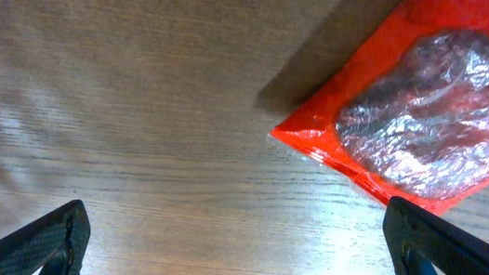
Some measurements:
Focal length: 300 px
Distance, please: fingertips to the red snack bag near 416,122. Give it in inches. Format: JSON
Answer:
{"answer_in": 3.8}
